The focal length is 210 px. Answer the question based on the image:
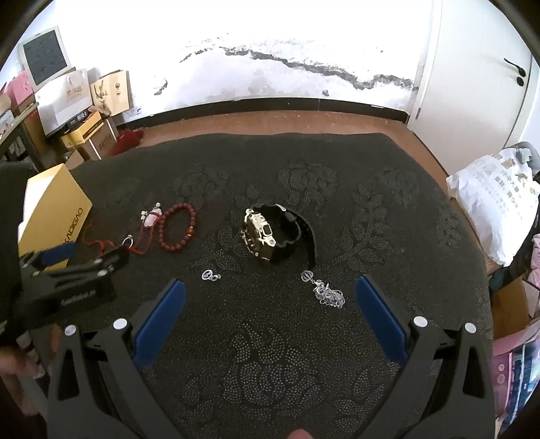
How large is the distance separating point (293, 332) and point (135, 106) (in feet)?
5.91

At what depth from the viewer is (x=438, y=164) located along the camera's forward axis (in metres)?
1.06

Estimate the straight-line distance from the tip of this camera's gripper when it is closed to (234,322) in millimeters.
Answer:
89

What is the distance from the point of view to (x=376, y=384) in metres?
0.13

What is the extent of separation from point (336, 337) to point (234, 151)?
1.033ft

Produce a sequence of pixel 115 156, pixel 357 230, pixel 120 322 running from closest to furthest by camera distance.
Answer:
pixel 120 322, pixel 357 230, pixel 115 156

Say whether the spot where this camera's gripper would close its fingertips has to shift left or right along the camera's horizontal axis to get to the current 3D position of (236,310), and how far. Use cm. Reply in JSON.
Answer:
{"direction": "left", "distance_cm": 3.5}

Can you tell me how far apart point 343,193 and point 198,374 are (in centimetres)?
28.5

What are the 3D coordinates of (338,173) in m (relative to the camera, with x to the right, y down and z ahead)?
(0.104, -0.075, 0.305)

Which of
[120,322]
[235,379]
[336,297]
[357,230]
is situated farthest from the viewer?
[357,230]

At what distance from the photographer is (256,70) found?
1.12 m

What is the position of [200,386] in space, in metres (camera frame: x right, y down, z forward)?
(-0.066, 0.155, 0.140)

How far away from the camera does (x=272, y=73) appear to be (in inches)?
45.17

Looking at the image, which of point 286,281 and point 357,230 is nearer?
point 286,281

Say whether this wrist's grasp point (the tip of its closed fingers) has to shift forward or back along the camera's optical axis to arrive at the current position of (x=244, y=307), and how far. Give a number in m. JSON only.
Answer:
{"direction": "forward", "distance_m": 0.062}

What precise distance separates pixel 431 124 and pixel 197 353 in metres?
1.73

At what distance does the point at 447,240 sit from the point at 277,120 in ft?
4.22

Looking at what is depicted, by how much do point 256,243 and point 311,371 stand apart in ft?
0.45

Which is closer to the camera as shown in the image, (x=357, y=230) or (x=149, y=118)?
(x=357, y=230)

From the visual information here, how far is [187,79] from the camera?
3.652 ft

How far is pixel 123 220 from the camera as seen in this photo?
25.8 cm

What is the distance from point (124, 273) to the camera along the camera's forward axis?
0.21 m

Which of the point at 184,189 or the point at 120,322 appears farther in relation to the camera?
the point at 184,189

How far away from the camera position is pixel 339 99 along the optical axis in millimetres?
1284

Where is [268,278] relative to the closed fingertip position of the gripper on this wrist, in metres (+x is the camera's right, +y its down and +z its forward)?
(-0.004, 0.022, 0.081)

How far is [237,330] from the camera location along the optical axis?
177mm

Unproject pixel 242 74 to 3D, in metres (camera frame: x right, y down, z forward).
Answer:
(-0.192, -0.996, 1.135)
